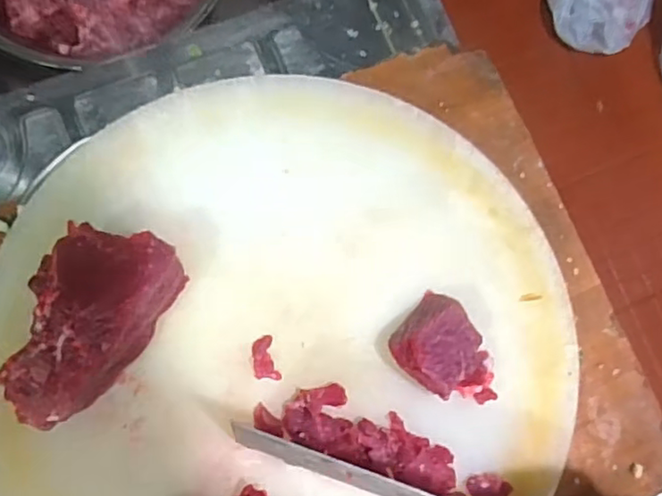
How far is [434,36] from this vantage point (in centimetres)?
57.0

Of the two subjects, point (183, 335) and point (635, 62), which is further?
point (635, 62)

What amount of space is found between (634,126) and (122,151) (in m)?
1.306

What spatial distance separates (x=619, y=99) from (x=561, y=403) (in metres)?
1.205

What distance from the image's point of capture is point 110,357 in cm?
38.3

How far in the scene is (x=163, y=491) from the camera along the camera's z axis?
16.20 inches

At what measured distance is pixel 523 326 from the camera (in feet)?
1.443

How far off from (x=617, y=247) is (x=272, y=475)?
3.911 ft

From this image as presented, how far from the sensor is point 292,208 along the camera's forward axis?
0.459m

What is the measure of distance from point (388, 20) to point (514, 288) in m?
0.283

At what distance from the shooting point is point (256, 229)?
1.496 feet

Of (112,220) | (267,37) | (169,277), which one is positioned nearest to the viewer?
(169,277)

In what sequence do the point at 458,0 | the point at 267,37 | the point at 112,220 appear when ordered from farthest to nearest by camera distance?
the point at 458,0 → the point at 267,37 → the point at 112,220

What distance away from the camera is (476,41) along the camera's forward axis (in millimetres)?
1416

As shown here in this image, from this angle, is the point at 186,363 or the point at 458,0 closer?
the point at 186,363

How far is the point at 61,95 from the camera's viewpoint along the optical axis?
0.554 metres

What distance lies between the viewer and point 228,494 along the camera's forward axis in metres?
0.411

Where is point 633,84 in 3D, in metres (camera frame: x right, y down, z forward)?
(0.700, -0.374, 1.445)

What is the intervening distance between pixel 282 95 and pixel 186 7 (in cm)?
22.1

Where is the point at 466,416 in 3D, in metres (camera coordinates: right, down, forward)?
(0.098, 0.121, 0.429)

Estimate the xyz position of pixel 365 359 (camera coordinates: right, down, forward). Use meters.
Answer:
(0.025, 0.081, 0.438)

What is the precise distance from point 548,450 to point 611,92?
122.8 cm

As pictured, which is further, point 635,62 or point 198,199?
point 635,62
